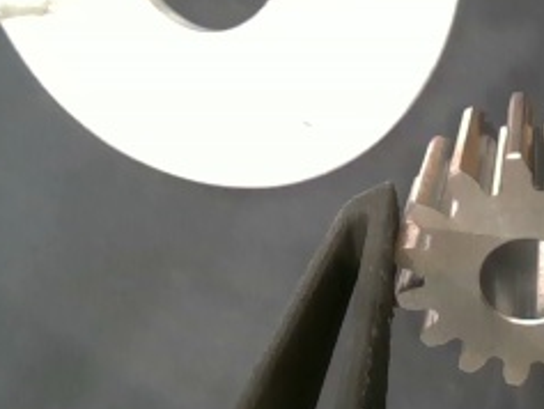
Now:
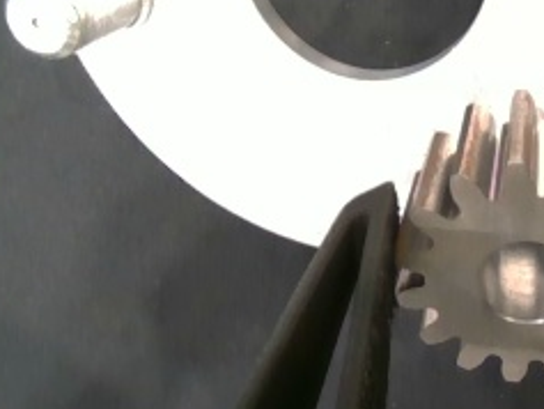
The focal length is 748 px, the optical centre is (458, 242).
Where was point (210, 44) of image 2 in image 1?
[114, 26]
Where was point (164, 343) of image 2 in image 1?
[114, 298]
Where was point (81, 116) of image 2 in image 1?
[37, 104]
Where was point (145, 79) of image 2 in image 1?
[72, 60]
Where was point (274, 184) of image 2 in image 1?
[172, 134]
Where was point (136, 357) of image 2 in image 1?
[94, 315]
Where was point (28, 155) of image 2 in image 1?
[2, 142]
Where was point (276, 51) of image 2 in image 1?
[160, 25]
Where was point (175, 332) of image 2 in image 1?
[122, 286]
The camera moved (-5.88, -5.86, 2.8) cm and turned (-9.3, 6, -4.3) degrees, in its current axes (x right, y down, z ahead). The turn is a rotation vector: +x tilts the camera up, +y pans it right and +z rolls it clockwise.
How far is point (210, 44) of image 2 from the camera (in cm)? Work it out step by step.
In image 1: (114, 26)
Lens distortion: small
With the camera's turn undone = (114, 26) rotated by (9.3, -6, 4.3) degrees = (10, -163)
Disparity in y = -163 - 44 = -207 px
Pixels from centre = -163 - 242 = -405 px
Depth = (focal length * move down - pixels from centre * move ahead) / disparity = (748 * (-5.86) - (-405) * 2.8) / (-207) = (-4383.28 - (-1134)) / (-207) = -3249.28 / (-207) = 15.7 cm
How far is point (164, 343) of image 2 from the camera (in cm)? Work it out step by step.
In image 1: (114, 298)
Lens distortion: small
With the camera's turn undone = (114, 298) rotated by (9.3, -6, 4.3) degrees = (13, 145)
Disparity in y = 145 - 343 = -198 px
Pixels from centre = 145 - 242 = -97 px
Depth = (focal length * move down - pixels from centre * move ahead) / disparity = (748 * (-5.86) - (-97) * 2.8) / (-198) = (-4383.28 - (-271.6)) / (-198) = -4111.68 / (-198) = 20.8 cm
